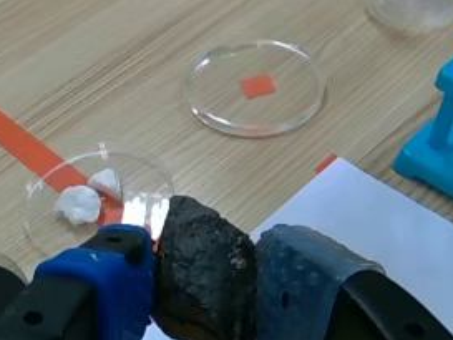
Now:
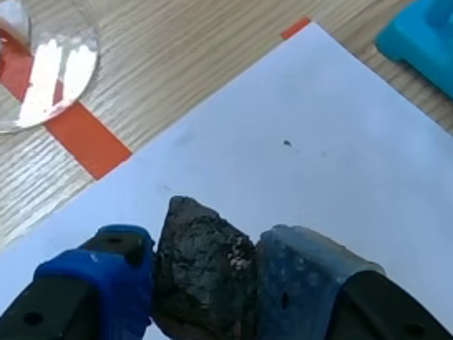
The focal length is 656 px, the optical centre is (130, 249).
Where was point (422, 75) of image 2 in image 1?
[434, 187]
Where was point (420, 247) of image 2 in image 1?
[450, 320]
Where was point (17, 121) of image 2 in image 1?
hidden
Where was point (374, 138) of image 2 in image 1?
[400, 239]
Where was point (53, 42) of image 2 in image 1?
[139, 196]
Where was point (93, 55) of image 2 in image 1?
[171, 202]
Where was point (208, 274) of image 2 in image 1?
moved
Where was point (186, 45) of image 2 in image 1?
[241, 186]
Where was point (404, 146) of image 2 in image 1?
[426, 243]
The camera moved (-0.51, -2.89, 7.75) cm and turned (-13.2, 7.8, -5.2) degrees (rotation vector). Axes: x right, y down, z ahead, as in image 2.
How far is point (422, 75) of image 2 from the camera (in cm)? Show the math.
Match in image 1: (434, 187)
Lens distortion: small
With the camera's turn undone = (434, 187) rotated by (13.2, -7.8, 5.2) degrees = (353, 60)
Parallax in x = 353 − 422 = -69 px
Pixels from centre = 353 − 130 = 223 px
Depth = (focal length × move right − pixels from centre × move ahead) ÷ parallax = (656 × (-0.51) − 223 × 7.75) ÷ (-69) = (-334.56 − 1728.25) ÷ (-69) = -2062.81 ÷ (-69) = 29.9 cm
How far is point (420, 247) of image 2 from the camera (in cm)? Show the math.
Match in image 1: (450, 320)
Lens distortion: small
With the camera's turn undone = (450, 320) rotated by (13.2, -7.8, 5.2) degrees = (344, 192)
Parallax in x = 344 − 420 = -76 px
Pixels from centre = 344 − 130 = 214 px
Depth = (focal length × move right − pixels from centre × move ahead) ÷ parallax = (656 × (-0.51) − 214 × 7.75) ÷ (-76) = (-334.56 − 1658.5) ÷ (-76) = -1993.06 ÷ (-76) = 26.2 cm
